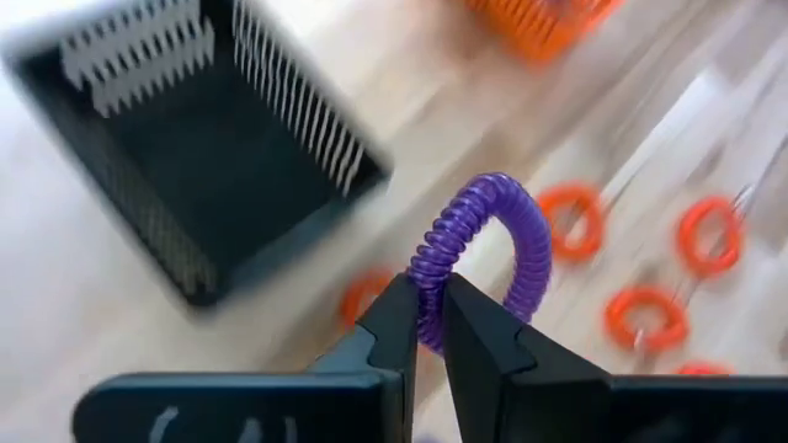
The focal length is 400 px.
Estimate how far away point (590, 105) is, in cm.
30.7
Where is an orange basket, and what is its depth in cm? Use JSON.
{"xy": [543, 25], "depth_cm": 26.2}
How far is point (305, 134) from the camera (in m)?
0.244
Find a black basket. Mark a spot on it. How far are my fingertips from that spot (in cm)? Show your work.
Where the fingertips would meet: at (433, 295), depth ≈ 11.0 cm
Black basket: at (214, 142), depth ≈ 24.1 cm
Forward = object depth − fingertip depth = 24.1 − 11.0 = 13.1 cm
Right of the fingertips ≈ -12.1 cm
Down from the fingertips ≈ -7.0 cm
Straight-line distance = √(forward² + right² + down²) = √(13.1² + (-12.1)² + (-7.0)²) = 19.2 cm
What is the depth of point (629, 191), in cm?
29.3
